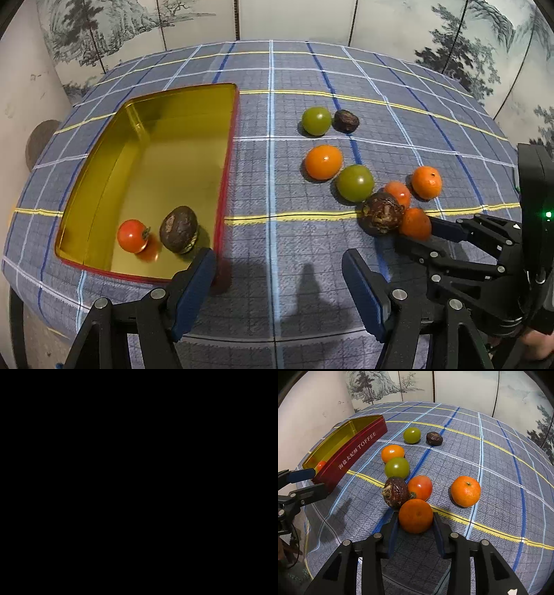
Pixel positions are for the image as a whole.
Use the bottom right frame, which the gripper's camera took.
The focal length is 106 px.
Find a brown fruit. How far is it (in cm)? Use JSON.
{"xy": [396, 491], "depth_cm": 11.6}
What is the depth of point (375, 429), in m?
0.22
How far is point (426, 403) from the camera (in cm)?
42.7
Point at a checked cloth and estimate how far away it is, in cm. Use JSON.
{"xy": [493, 467], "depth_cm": 16.3}
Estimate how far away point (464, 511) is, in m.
0.13
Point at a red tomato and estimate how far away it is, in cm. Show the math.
Pixel: (420, 487)
Endpoints: (407, 484), (432, 489)
Apparent span = sqrt((432 - 407)^2 + (489 - 484)^2) = 25 px
Real span ≈ 3.1 cm
Distance = focal length * real span / apparent span = 106 * 3.1 / 25 = 13.1 cm
